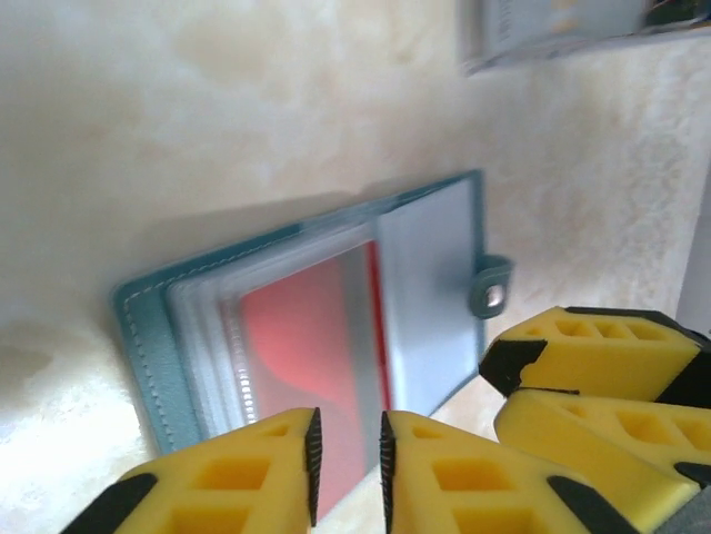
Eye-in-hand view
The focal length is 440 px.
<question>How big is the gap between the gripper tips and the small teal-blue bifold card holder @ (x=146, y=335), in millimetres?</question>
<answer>About 55 millimetres from the small teal-blue bifold card holder @ (x=146, y=335).</answer>
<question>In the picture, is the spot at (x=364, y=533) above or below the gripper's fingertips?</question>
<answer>In the picture, the spot at (x=364, y=533) is below the gripper's fingertips.</answer>
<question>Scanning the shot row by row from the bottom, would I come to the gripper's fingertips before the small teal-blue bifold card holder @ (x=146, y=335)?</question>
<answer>Yes.</answer>
